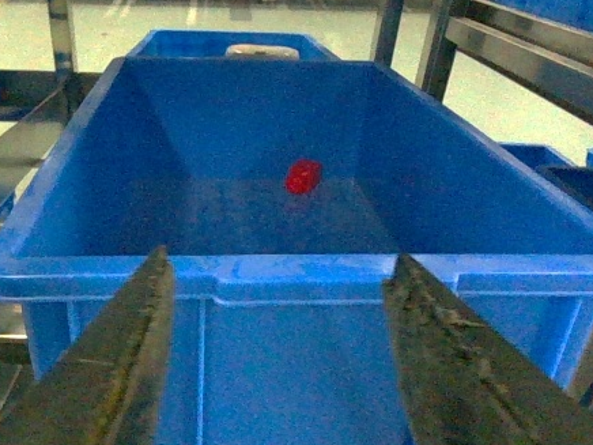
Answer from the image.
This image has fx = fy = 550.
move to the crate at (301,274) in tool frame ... Right by 2.5 cm, down by 12.0 cm, forward by 12.4 cm.
